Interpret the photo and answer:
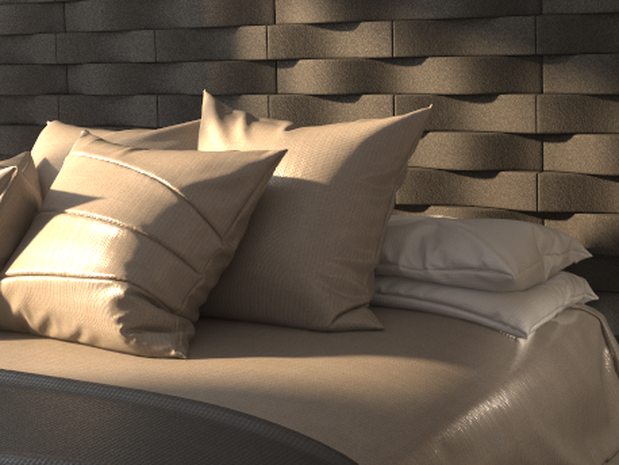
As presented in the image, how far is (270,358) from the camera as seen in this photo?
2.35 m

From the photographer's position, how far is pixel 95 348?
2.49 meters

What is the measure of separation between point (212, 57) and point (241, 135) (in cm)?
80

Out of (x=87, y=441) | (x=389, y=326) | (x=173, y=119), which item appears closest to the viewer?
(x=87, y=441)

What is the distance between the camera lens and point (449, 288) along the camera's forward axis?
8.90 feet

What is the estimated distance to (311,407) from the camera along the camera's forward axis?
2095mm

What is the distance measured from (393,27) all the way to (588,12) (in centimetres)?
53

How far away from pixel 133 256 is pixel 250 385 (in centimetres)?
42

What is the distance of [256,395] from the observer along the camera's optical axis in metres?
2.14

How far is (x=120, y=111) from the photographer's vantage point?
12.2 feet

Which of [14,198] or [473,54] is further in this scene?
[473,54]

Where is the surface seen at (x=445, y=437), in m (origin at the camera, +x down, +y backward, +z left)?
(0.36, -2.12, -0.24)

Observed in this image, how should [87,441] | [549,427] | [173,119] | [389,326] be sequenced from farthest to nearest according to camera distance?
[173,119]
[389,326]
[549,427]
[87,441]

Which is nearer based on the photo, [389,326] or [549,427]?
[549,427]

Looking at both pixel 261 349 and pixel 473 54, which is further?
pixel 473 54

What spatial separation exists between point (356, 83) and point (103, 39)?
0.92m

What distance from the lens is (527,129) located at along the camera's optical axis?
302 centimetres

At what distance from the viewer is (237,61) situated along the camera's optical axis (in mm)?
3444

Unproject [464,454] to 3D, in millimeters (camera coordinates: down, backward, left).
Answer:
(390, -2136, -272)

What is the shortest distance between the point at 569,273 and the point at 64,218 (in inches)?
48.7

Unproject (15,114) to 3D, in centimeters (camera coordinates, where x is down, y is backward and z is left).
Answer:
(-40, -394, 98)

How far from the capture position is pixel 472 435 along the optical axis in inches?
86.0

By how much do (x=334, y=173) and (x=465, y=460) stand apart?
0.76 meters
